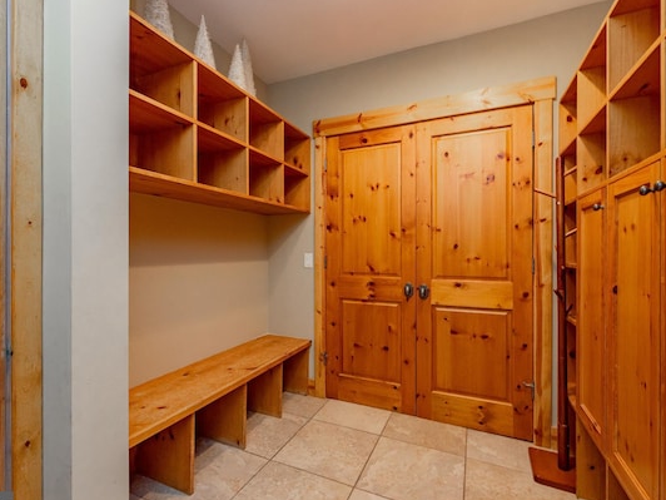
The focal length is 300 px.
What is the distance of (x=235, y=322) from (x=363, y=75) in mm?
2226

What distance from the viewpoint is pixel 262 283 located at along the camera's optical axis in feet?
8.85

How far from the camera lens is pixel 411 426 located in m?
2.12

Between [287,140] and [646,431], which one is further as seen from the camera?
[287,140]

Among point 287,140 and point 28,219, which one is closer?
point 28,219

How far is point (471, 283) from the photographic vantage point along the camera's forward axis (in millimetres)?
2146

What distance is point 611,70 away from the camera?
49.9 inches

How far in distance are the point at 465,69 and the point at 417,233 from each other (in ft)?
3.95

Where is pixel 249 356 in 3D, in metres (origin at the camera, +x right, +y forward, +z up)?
(-0.60, 2.17, -0.77)

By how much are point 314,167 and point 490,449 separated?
235 cm

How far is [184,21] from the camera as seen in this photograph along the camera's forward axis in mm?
1962

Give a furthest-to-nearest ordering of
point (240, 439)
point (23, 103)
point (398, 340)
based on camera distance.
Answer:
1. point (398, 340)
2. point (240, 439)
3. point (23, 103)

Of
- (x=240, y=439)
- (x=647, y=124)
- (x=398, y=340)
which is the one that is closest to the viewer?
(x=647, y=124)

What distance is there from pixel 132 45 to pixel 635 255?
86.8 inches

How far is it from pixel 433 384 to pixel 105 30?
2.59 m

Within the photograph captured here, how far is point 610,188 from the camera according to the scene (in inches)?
48.1

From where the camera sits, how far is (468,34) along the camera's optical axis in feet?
7.11

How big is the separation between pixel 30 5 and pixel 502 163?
2383 millimetres

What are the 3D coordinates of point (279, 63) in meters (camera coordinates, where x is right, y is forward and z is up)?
(-0.44, 2.48, 1.52)

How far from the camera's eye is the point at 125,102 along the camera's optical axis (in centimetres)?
110

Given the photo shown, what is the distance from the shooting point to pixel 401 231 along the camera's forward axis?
233 centimetres

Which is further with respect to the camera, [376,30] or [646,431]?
[376,30]

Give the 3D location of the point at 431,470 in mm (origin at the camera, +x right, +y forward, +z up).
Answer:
(543, 1678, -1221)
